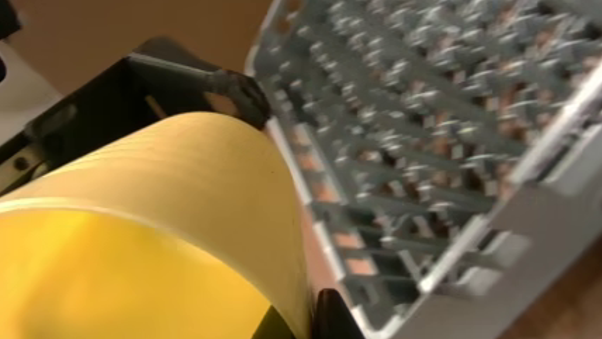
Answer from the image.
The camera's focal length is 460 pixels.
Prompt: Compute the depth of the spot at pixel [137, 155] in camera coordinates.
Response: 3.8 inches.

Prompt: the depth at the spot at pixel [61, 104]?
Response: 7.3 inches.

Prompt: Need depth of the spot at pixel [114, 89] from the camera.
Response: 7.8 inches.

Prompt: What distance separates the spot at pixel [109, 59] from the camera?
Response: 29.9 inches.

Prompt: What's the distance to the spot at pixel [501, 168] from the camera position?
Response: 14.7 inches.

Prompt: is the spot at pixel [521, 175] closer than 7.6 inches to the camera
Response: No.

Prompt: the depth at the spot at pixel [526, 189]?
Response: 10.5 inches.

